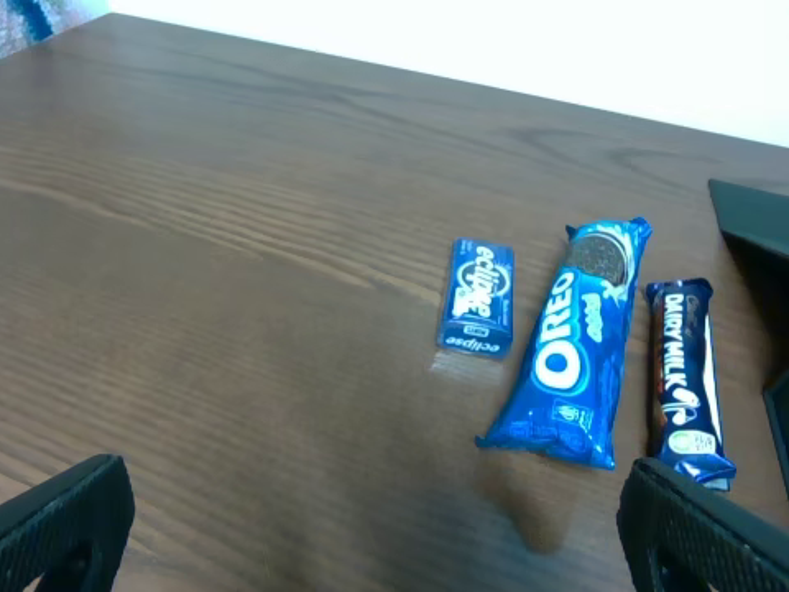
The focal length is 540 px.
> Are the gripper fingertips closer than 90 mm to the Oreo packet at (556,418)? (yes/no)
No.
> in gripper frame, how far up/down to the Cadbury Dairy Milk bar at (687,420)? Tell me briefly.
The gripper should go 9.0 cm down.
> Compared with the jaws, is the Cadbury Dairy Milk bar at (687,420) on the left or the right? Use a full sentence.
The Cadbury Dairy Milk bar at (687,420) lies to the gripper's right.
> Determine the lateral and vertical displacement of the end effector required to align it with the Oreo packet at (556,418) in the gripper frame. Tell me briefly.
Shift 8.1 cm right and 7.9 cm down.
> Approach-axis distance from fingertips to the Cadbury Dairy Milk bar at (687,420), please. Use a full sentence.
In the gripper's forward direction, the gap from the tips to the Cadbury Dairy Milk bar at (687,420) measures 12.8 cm.
